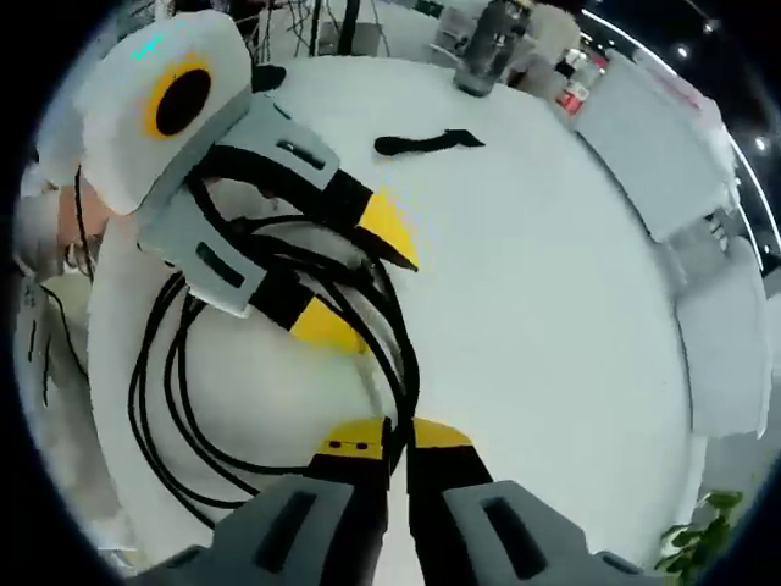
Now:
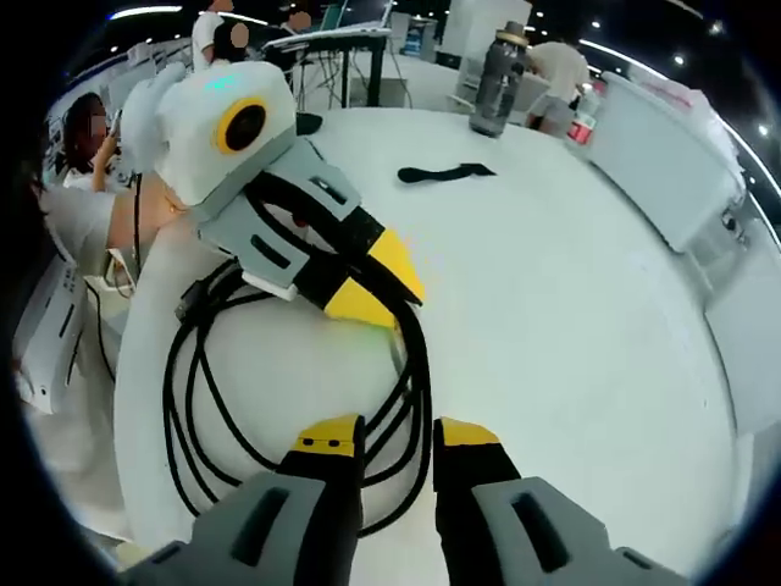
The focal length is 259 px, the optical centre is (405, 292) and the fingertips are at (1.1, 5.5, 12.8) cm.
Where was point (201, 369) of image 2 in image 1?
[174, 384]
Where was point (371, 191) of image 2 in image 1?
[349, 156]
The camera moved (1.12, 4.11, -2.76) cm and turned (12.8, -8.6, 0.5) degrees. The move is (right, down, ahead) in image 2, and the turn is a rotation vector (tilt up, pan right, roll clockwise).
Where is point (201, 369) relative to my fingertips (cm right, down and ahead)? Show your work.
In image 1: (174, 384)
Lens distortion: too large to triangulate
Depth by eye ≈ 11.7 cm
Right of the camera ≈ -12.5 cm
Down from the camera ≈ 4.7 cm
Offset = (right, down, depth) - fingertips = (-12.5, 4.7, 11.7) - (1.1, 5.5, 12.8) = (-13.6, -0.8, -1.1) cm
Would the fingertips close on that exact spot? no
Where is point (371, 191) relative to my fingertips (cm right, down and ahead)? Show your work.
In image 1: (349, 156)
Lens distortion: too large to triangulate
Depth by eye ≈ 23.5 cm
Right of the camera ≈ -3.3 cm
Down from the camera ≈ -9.9 cm
Offset = (right, down, depth) - fingertips = (-3.3, -9.9, 23.5) - (1.1, 5.5, 12.8) = (-4.4, -15.4, 10.7) cm
Would the fingertips close on that exact spot? no
